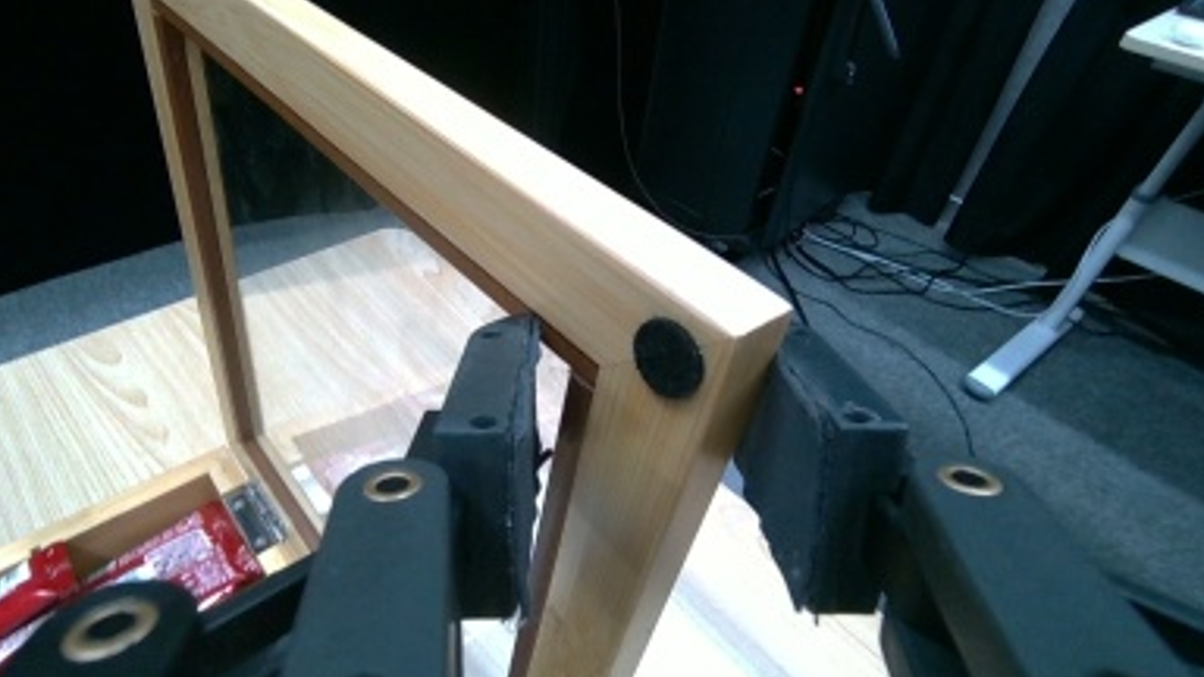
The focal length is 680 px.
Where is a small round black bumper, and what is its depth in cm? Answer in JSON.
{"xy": [669, 358], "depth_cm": 8.2}
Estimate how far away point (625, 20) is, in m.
1.363
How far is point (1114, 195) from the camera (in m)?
1.610
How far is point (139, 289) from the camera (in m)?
1.408
